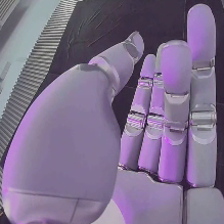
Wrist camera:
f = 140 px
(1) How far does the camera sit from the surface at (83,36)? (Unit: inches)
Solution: 42.9 inches
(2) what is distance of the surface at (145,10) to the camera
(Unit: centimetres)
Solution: 90.4 centimetres
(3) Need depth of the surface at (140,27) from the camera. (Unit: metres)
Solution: 0.888 metres
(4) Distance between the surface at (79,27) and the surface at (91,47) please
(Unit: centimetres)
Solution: 28.7 centimetres
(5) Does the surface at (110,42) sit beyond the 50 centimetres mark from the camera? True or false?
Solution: True
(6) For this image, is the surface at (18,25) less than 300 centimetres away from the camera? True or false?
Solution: True
